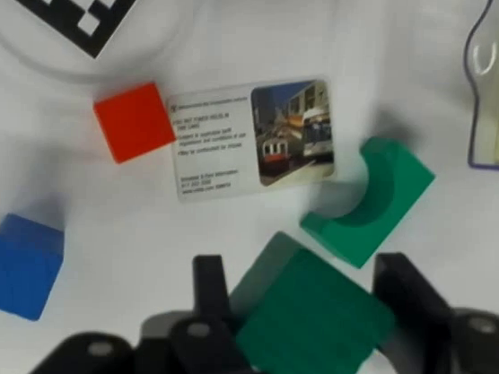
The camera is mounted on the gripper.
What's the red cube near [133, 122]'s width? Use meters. about 0.03 m
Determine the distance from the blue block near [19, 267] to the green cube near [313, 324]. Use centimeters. about 15 cm
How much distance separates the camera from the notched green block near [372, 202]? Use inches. about 14 in
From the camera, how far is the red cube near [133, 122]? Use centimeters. about 30 cm
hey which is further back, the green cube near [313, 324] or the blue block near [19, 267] the blue block
